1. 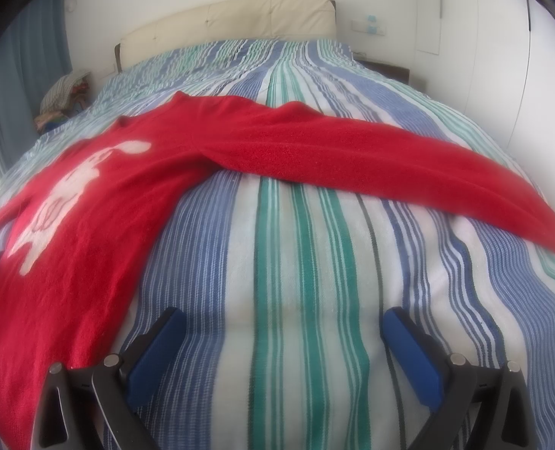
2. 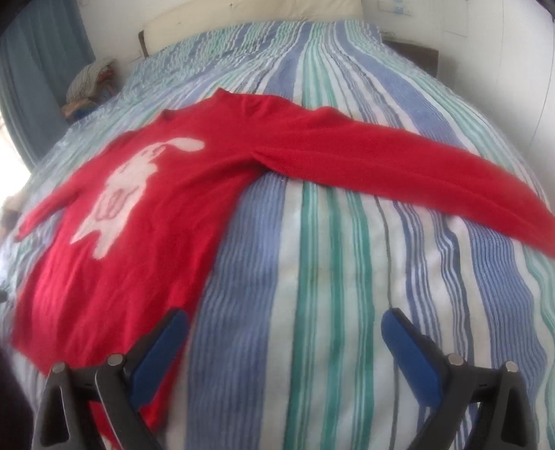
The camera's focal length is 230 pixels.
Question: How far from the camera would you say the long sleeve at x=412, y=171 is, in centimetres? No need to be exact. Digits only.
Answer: 17

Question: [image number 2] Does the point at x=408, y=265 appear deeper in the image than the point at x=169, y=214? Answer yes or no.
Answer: No

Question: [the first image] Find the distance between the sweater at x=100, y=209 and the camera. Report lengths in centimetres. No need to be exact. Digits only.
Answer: 14

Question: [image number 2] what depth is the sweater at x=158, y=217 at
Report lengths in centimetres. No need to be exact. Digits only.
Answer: 20

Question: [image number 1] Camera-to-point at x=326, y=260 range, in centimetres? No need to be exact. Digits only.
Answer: 10

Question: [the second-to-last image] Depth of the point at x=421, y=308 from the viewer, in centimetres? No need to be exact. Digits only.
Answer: 8

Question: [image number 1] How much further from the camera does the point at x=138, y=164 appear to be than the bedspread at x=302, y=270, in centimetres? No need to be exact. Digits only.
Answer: 8

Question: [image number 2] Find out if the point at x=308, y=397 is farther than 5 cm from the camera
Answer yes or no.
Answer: Yes

